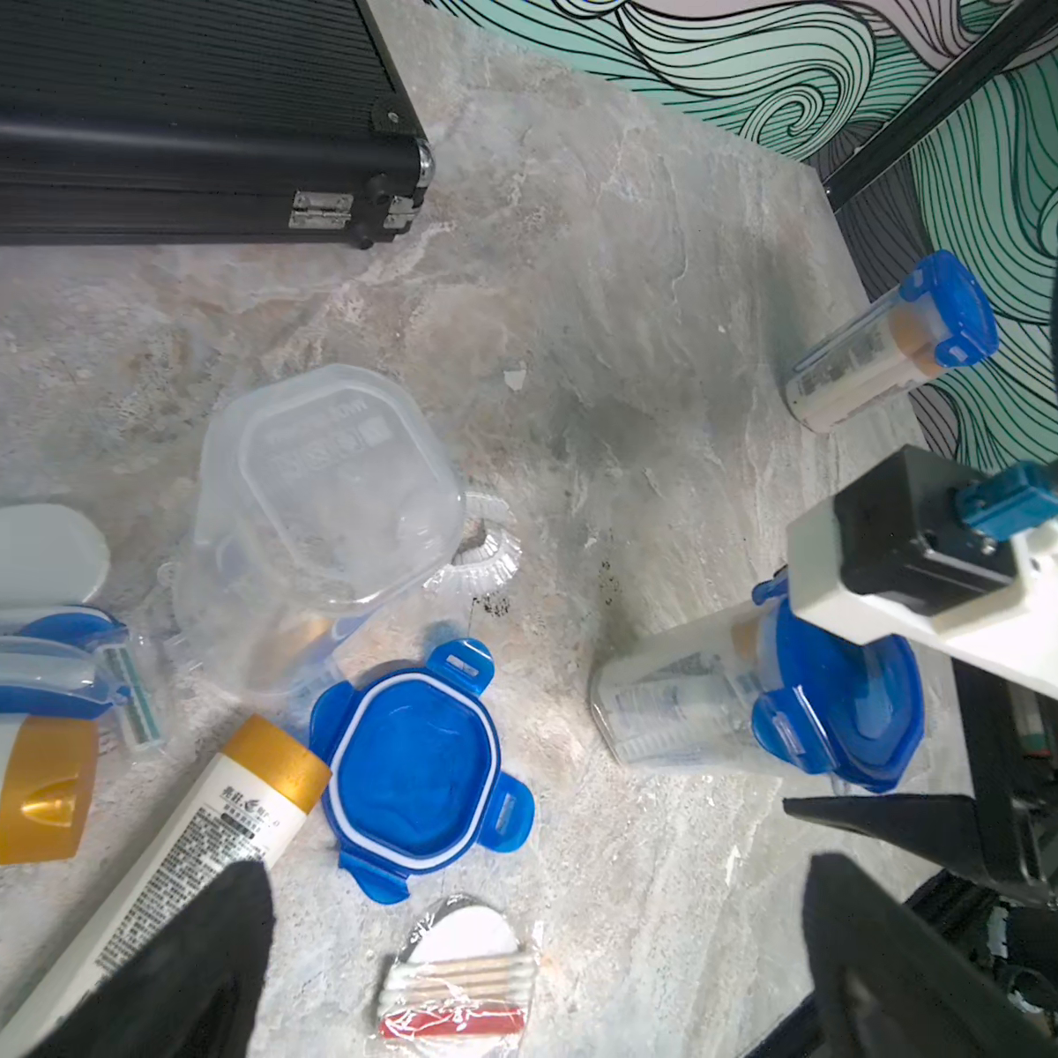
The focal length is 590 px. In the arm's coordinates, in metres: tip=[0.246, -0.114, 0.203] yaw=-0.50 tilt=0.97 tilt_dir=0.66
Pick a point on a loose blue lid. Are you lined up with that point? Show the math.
Loose blue lid: pixel (416, 778)
Going straight down, the gripper lands at: (301, 830)
Gap right in the image ≈ 0.049 m
Gap up in the image ≈ 0.020 m
Image right, in the arm's axes = (cos(yaw), sin(yaw)) = (cos(-0.50), sin(-0.50)) = (0.878, -0.479)
Image up, in the arm's axes = (-sin(yaw), cos(yaw)) = (0.479, 0.878)
Move = gap right * image right + gap up * image up = 0.049 * (0.878, -0.479) + 0.020 * (0.479, 0.878) = (0.053, -0.006) m
New position = tip + move = (0.246, -0.114) + (0.053, -0.006) = (0.299, -0.120) m
Length of the move = sqrt(0.053^2 + (-0.006)^2) = 0.053 m
Lined up (within 0.02 m)? 0.053 >= 0.02, so no
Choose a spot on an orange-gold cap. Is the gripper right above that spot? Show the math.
Orange-gold cap: pixel (279, 763)
Going straight down, the gripper lands at: (301, 830)
Gap right in the image ≈ -0.017 m
Gap up in the image ≈ 0.024 m
Image right, in the arm's axes = (cos(yaw), sin(yaw)) = (cos(-0.50), sin(-0.50)) = (0.878, -0.479)
Image up, in the arm's axes = (-sin(yaw), cos(yaw)) = (0.479, 0.878)
Move = gap right * image right + gap up * image up = -0.017 * (0.878, -0.479) + 0.024 * (0.479, 0.878) = (-0.003, 0.029) m
New position = tip + move = (0.246, -0.114) + (-0.003, 0.029) = (0.243, -0.085) m
Length of the move = sqrt((-0.003)^2 + 0.029^2) = 0.029 m
Lined up (within 0.02 m)? 0.029 >= 0.02, so no
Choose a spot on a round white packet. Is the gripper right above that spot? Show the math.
Round white packet: pixel (33, 554)
Going straight down, the gripper lands at: (301, 830)
Gap right in the image ≈ -0.116 m
Gap up in the image ≈ 0.096 m
Image right, in the arm's axes = (cos(yaw), sin(yaw)) = (cos(-0.50), sin(-0.50)) = (0.878, -0.479)
Image up, in the arm's axes = (-sin(yaw), cos(yaw)) = (0.479, 0.878)
Move = gap right * image right + gap up * image up = -0.116 * (0.878, -0.479) + 0.096 * (0.479, 0.878) = (-0.056, 0.140) m
New position = tip + move = (0.246, -0.114) + (-0.056, 0.140) = (0.190, 0.026) m
Length of the move = sqrt((-0.056)^2 + 0.140^2) = 0.151 m
Lined up (within 0.02 m)? 0.151 >= 0.02, so no
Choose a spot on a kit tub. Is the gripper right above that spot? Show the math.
Kit tub: pixel (681, 697)
Going straight down, the gripper lands at: (301, 830)
Gap right in the image ≈ 0.155 m
Gap up in the image ≈ 0.053 m
Image right, in the arm's axes = (cos(yaw), sin(yaw)) = (cos(-0.50), sin(-0.50)) = (0.878, -0.479)
Image up, in the arm's axes = (-sin(yaw), cos(yaw)) = (0.479, 0.878)
Move = gap right * image right + gap up * image up = 0.155 * (0.878, -0.479) + 0.053 * (0.479, 0.878) = (0.161, -0.028) m
New position = tip + move = (0.246, -0.114) + (0.161, -0.028) = (0.407, -0.142) m
Length of the move = sqrt(0.161^2 + (-0.028)^2) = 0.163 m
Lined up (within 0.02 m)? 0.163 >= 0.02, so no
